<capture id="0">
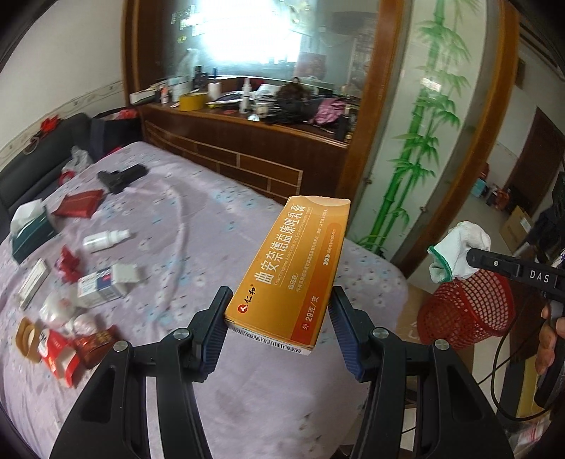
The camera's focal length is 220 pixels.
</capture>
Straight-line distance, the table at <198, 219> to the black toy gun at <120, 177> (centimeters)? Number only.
26.9
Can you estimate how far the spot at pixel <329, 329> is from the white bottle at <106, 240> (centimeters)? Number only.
37.6
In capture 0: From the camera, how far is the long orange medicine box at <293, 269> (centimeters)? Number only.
10.9
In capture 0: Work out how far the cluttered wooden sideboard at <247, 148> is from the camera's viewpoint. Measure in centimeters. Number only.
58.4
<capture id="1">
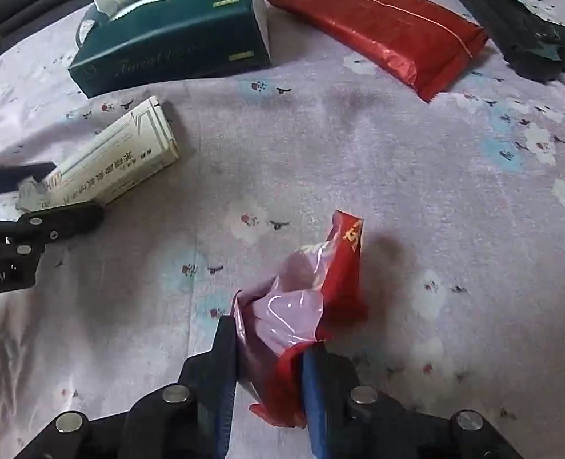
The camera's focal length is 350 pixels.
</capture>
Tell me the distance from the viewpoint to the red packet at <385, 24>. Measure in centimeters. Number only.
20.3
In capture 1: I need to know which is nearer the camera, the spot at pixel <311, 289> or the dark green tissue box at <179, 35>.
spot at pixel <311, 289>
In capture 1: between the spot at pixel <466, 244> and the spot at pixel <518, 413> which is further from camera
spot at pixel <466, 244>
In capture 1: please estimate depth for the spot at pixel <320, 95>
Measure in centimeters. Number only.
19.5
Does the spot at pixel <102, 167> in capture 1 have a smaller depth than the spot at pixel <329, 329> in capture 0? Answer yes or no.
yes
